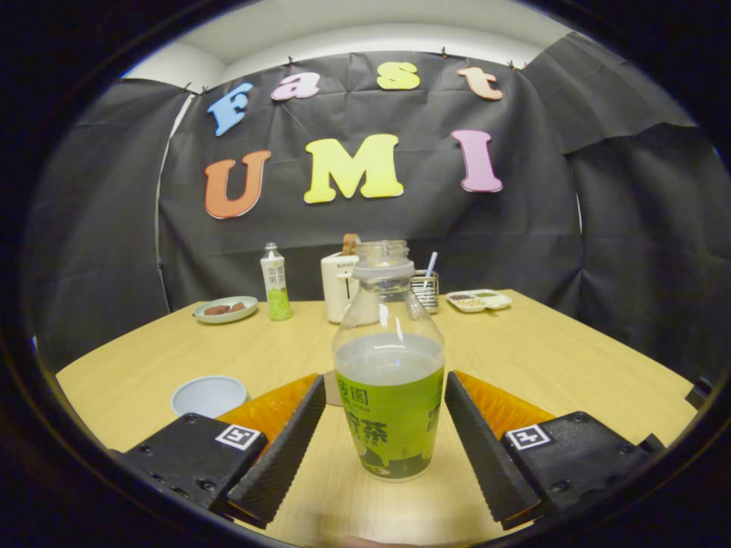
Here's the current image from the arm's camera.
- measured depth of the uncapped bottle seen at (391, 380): 101 mm
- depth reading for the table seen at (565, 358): 258 mm
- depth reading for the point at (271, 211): 813 mm
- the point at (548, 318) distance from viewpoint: 436 mm
